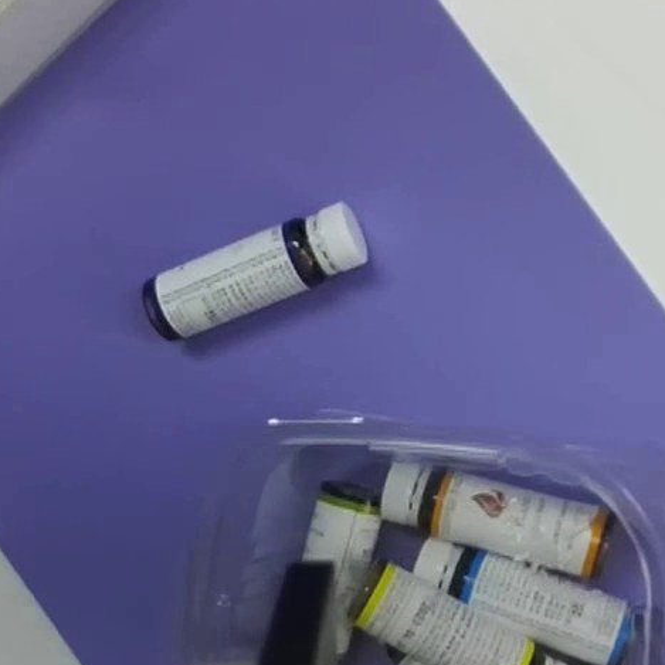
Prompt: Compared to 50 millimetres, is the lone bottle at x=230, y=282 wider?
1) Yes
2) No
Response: 2

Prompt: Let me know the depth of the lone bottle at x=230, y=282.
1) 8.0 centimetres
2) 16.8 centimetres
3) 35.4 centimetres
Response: 3

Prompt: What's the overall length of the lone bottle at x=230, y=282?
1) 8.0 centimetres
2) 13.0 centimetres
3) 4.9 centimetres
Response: 1

